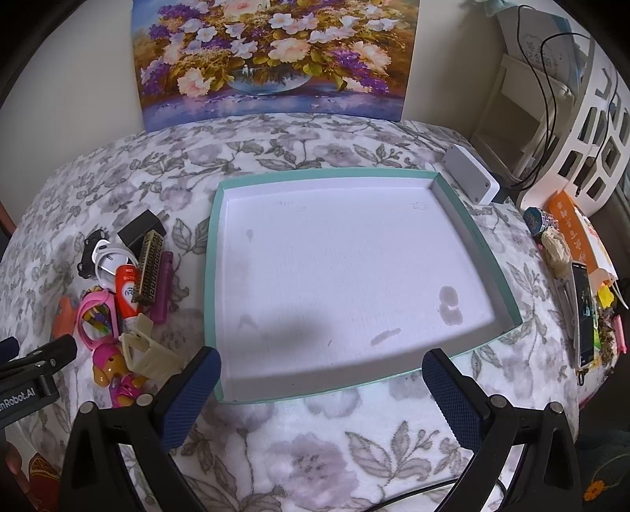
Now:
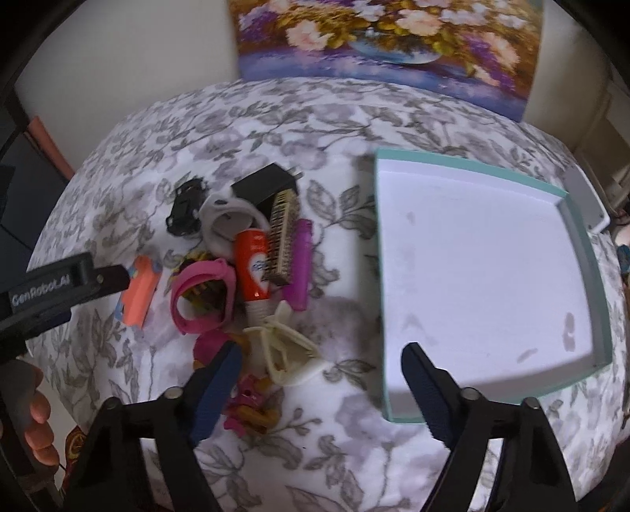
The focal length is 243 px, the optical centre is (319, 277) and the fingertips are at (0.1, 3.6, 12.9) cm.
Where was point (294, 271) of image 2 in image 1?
[157, 293]
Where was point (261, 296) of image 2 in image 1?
[132, 314]
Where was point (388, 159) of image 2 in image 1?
[230, 188]
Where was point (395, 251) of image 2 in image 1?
[233, 265]
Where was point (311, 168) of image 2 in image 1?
[178, 209]
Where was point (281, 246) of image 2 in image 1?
[143, 274]
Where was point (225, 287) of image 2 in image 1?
[109, 310]
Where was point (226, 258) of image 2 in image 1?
[109, 288]
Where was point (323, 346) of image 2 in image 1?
[178, 349]
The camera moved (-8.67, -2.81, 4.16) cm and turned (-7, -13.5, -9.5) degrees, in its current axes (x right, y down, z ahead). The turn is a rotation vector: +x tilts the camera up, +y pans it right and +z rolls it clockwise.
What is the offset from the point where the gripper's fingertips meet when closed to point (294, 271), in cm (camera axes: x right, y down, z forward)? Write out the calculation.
In image 1: (157, 293)
Lens distortion: too large to triangulate
Depth by eye ≈ 18.3 cm
Right of the camera = (x − centre x) × depth ÷ focal length = (294 − 319) × 18.3 ÷ 243 = -1.9 cm
Down from the camera = (y − centre y) × depth ÷ focal length = (271 − 277) × 18.3 ÷ 243 = -0.5 cm
Offset = (right, down, depth) − fingertips = (-1.9, -0.5, 18.3) − (0.1, 3.6, 12.9) = (-2.0, -4.1, 5.4) cm
Between the fingers? no
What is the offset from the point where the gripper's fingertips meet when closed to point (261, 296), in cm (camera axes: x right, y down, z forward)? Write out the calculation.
In image 1: (132, 314)
Lens distortion: too large to triangulate
Depth by eye ≈ 16.7 cm
Right of the camera = (x − centre x) × depth ÷ focal length = (261 − 319) × 16.7 ÷ 243 = -4.0 cm
Down from the camera = (y − centre y) × depth ÷ focal length = (296 − 277) × 16.7 ÷ 243 = 1.3 cm
Offset = (right, down, depth) − fingertips = (-4.0, 1.3, 16.7) − (0.1, 3.6, 12.9) = (-4.1, -2.3, 3.8) cm
Between the fingers? no
